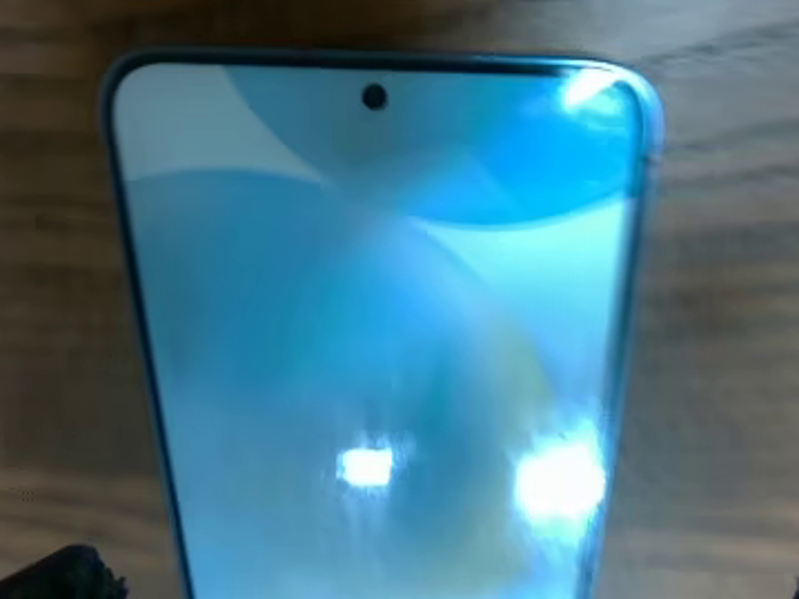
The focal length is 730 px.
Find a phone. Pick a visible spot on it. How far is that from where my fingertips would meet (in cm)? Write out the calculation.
Where the fingertips would meet: at (457, 589), depth ≈ 9.5 cm
Phone: at (381, 201), depth ≈ 10.5 cm
Ahead = object depth - fingertip depth = 10.5 - 9.5 = 1.0 cm
Right of the fingertips ≈ -1.1 cm
Down from the fingertips ≈ -5.3 cm
Distance = sqrt(ahead^2 + right^2 + down^2) = sqrt(1.0^2 + (-1.1)^2 + (-5.3)^2) = 5.5 cm
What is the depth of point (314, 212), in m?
0.11
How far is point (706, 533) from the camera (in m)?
0.14
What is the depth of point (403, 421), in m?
0.12
